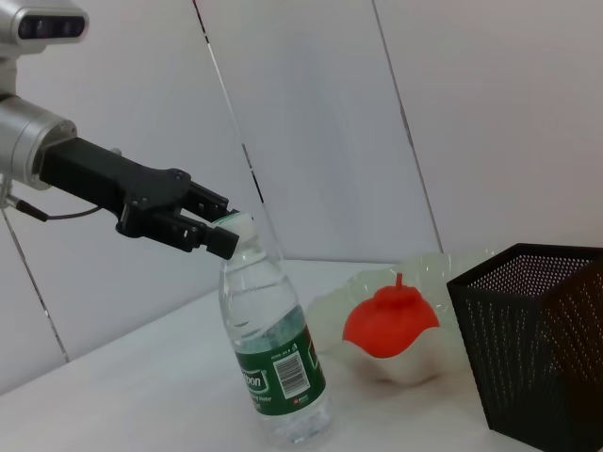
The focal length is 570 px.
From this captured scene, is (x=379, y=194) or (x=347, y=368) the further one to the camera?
(x=379, y=194)

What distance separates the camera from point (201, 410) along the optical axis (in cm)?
56.4

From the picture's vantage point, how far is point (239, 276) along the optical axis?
1.410 feet

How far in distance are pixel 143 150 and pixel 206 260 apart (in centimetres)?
21.7

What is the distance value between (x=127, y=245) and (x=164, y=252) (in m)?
0.062

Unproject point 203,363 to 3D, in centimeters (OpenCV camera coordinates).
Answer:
(-12.4, 16.3, 68.6)

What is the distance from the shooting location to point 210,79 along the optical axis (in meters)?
0.999

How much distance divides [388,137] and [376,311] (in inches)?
12.37

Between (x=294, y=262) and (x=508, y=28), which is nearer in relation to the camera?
(x=508, y=28)

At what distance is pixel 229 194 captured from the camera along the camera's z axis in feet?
3.362

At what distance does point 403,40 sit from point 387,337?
36.8 cm

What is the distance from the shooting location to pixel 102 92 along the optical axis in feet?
2.963

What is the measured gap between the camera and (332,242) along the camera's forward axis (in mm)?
940

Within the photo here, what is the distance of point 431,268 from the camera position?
621 millimetres

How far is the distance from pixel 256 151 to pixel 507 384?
72.6 centimetres

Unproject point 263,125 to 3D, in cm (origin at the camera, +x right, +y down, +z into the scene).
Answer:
(-7.5, -17.2, 96.3)

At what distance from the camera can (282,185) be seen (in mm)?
991

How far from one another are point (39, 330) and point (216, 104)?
1.523ft

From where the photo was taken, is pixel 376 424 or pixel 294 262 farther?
pixel 294 262

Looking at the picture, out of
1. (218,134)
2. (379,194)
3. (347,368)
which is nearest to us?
(347,368)

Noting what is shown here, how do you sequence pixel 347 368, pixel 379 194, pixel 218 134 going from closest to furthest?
pixel 347 368, pixel 379 194, pixel 218 134

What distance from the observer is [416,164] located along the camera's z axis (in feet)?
2.382

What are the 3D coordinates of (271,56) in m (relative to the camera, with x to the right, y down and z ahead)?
(-0.055, -0.261, 0.875)
